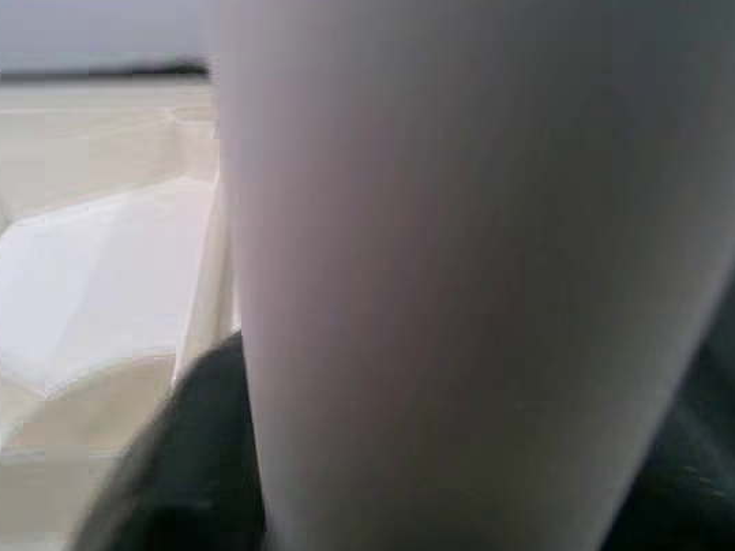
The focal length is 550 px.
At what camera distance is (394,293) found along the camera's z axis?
0.168 ft

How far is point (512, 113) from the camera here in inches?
1.73

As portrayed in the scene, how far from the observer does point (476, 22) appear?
0.04 metres

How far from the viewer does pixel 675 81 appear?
0.145 ft

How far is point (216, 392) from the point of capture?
0.212 feet

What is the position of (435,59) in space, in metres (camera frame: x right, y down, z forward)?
(0.005, -0.017, 0.043)

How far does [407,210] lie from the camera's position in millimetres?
48

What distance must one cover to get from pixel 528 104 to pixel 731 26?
1.6 centimetres

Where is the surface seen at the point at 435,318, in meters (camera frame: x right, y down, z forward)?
(0.006, 0.004, 0.052)

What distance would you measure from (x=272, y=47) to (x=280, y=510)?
0.05 m

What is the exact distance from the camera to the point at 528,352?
53mm

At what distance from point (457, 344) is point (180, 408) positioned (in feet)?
0.11

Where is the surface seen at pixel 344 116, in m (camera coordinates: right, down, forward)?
(-0.002, -0.013, 0.047)

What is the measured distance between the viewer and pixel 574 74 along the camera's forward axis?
0.142 feet

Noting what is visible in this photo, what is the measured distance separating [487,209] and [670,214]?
0.055 ft

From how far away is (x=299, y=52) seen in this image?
0.154 ft
